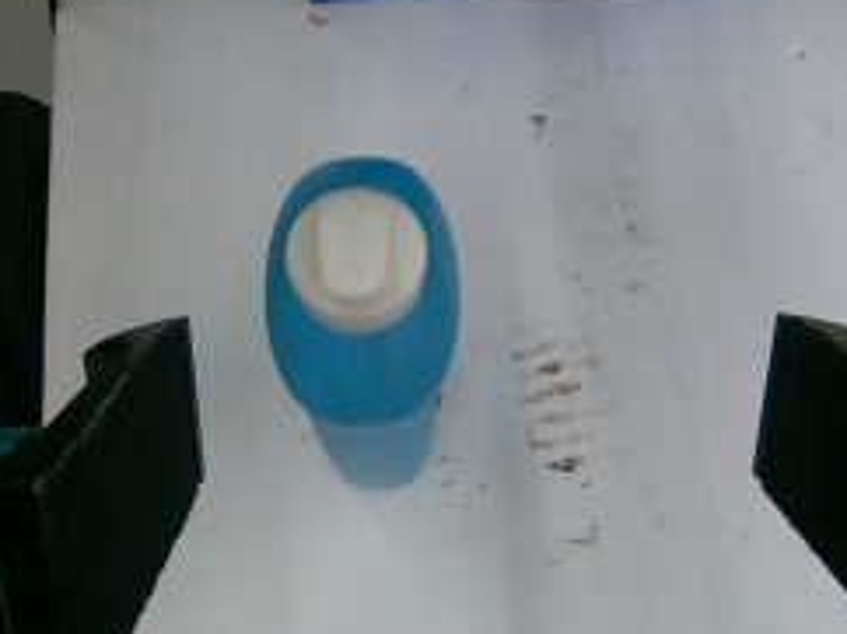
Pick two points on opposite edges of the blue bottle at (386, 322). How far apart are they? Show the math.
Physical size ≈ 4.9 cm
Edge pixels: (267, 322), (456, 322)
Apparent size = 456 - 267 = 189 px
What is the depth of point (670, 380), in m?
0.362
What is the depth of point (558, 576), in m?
0.334
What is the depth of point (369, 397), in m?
0.195
